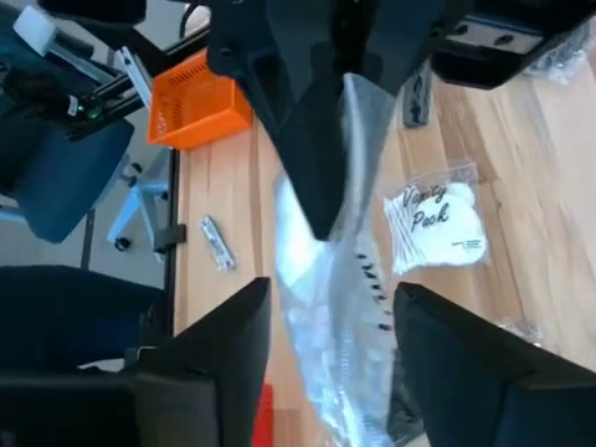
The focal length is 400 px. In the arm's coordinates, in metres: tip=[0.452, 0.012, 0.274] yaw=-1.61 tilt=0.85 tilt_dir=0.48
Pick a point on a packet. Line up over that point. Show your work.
Packet: pixel (330, 286)
Spot straight below the gripper: (335, 294)
Offset right in the image ≈ -0.001 m
Offset up in the image ≈ 0.002 m
Image right, in the arm's axes = (cos(yaw), sin(yaw)) = (cos(-1.61), sin(-1.61)) = (-0.039, -0.999)
Image up, in the arm's axes = (-sin(yaw), cos(yaw)) = (0.999, -0.039)
Move = offset right × image right + offset up × image up = -0.001 × (-0.039, -0.999) + 0.002 × (0.999, -0.039) = (0.002, 0.001) m
New position = tip + move = (0.452, 0.012) + (0.002, 0.001) = (0.454, 0.013) m
Length of the move = √(0.002² + 0.001²) = 0.002 m
Lined up before the move (within 0.02 m)? 0.002 < 0.02, so yes
